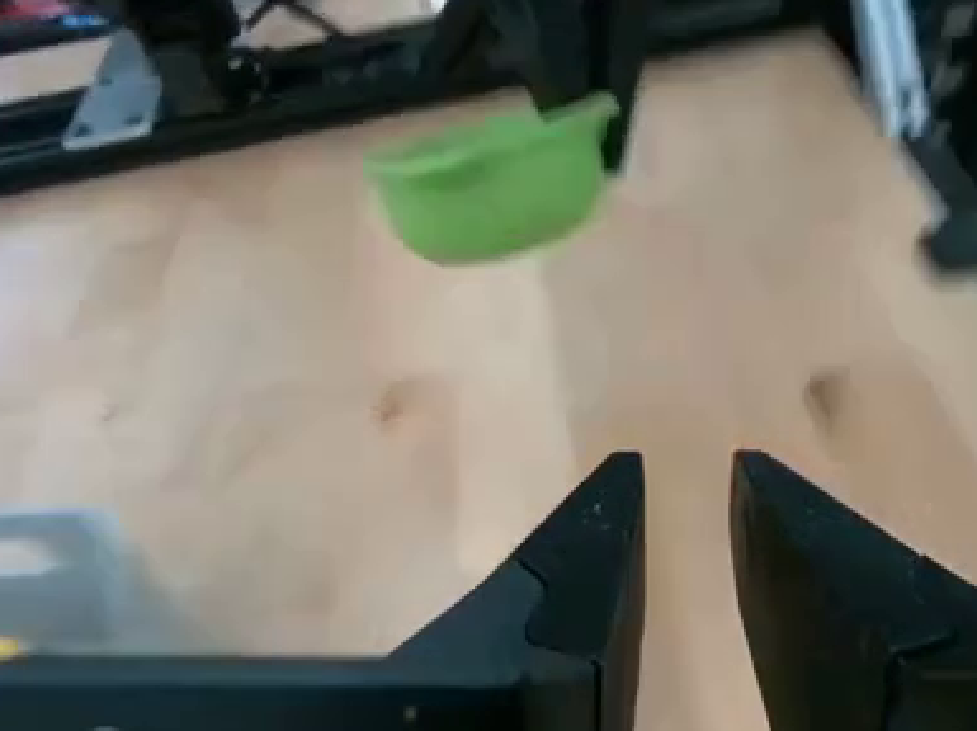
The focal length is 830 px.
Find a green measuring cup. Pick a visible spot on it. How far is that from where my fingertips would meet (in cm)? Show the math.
Where the fingertips would meet: pixel (689, 503), depth ≈ 11.0 cm
Green measuring cup: pixel (491, 186), depth ≈ 18.3 cm
Forward = object depth - fingertip depth = 18.3 - 11.0 = 7.3 cm
Right of the fingertips ≈ -3.7 cm
Down from the fingertips ≈ -5.8 cm
Total distance = sqrt(forward^2 + right^2 + down^2) = sqrt(7.3^2 + (-3.7)^2 + (-5.8)^2) = 10.0 cm
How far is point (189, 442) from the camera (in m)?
0.342
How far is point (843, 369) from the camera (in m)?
0.325
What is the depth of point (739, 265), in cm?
36.9
